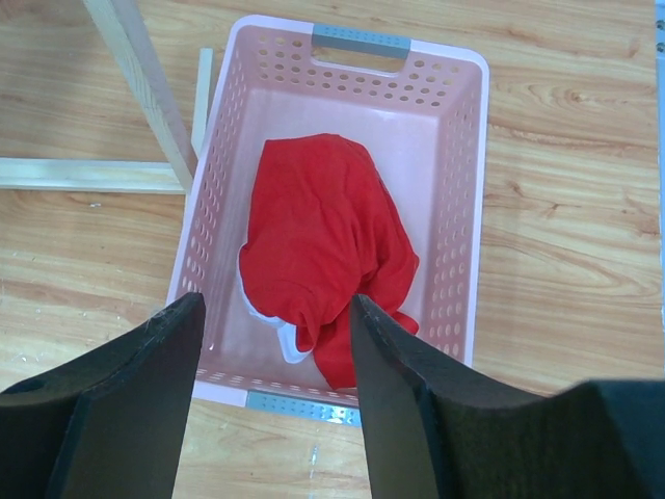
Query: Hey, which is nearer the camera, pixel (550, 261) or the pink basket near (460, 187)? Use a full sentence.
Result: Of pixel (550, 261) and the pink basket near (460, 187), the camera is closer to the pink basket near (460, 187).
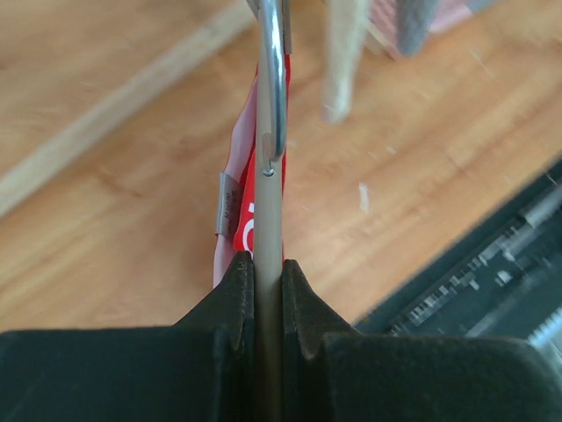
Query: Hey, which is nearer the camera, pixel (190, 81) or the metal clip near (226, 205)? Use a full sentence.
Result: Of pixel (190, 81) and the metal clip near (226, 205), the camera is closer to the metal clip near (226, 205).
